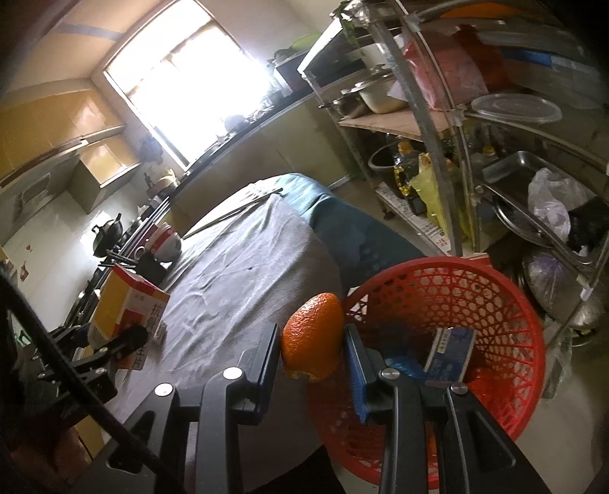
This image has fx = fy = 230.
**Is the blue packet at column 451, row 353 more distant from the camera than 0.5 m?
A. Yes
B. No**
B

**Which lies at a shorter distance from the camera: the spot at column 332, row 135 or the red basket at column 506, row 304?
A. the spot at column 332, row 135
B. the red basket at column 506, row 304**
B

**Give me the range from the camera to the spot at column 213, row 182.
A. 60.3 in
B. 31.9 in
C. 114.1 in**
A

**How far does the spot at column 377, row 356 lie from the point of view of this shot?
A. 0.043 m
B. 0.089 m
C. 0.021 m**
B

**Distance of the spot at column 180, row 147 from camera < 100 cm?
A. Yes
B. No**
B

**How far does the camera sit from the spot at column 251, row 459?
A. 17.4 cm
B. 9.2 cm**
A

